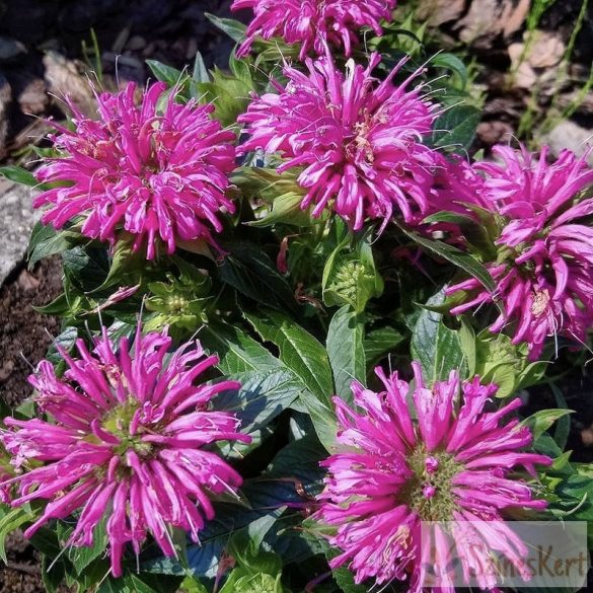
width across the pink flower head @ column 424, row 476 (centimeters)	6
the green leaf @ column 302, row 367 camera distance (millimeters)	311
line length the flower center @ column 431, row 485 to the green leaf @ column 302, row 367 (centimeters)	6
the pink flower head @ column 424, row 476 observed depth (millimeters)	272
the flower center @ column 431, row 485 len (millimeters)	17
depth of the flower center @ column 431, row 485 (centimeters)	27
